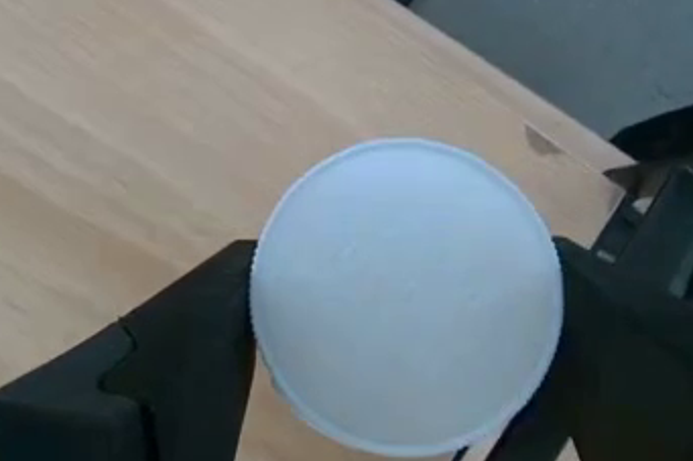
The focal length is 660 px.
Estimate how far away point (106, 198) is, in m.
0.155
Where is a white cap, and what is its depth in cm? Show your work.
Pixel: (405, 293)
Endpoints: (406, 139), (406, 455)
Size in the image = 455 − 139 = 316 px
Real size ≈ 4.3 cm
Depth = focal length × real size / size in the image = 660 × 4.3 / 316 = 9.0 cm
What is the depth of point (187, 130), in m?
0.158
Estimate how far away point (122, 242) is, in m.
0.154
